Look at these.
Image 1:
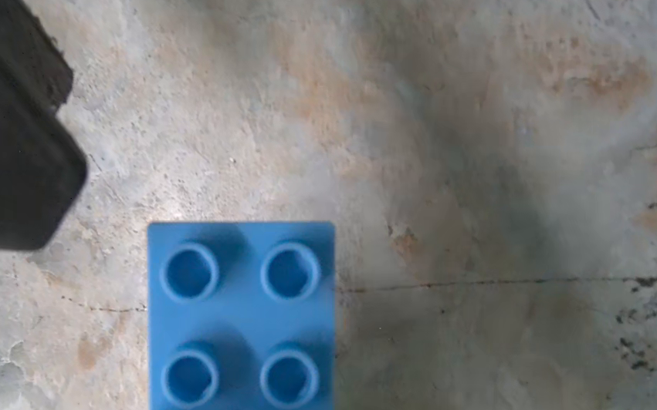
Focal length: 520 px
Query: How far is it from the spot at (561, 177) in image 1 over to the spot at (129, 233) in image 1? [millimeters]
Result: 135 mm
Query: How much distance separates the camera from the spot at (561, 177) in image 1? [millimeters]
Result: 156 mm
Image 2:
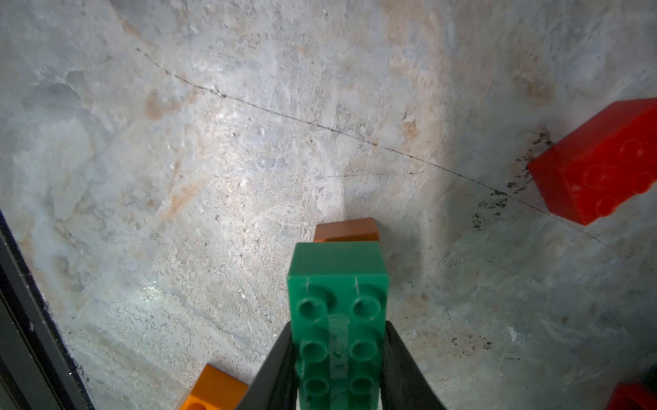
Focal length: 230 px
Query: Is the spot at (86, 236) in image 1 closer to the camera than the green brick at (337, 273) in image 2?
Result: No
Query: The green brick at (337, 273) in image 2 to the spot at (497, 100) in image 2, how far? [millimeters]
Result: 111 mm
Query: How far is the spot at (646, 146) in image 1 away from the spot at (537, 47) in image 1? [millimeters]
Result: 36 mm
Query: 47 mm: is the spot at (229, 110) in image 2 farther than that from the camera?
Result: Yes
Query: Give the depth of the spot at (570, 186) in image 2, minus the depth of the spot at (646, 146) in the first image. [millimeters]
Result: -47 mm
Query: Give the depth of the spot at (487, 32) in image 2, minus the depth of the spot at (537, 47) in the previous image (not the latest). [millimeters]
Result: -55 mm
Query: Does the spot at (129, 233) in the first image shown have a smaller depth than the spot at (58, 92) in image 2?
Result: No
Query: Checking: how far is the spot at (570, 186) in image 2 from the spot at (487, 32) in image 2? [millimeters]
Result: 75 mm
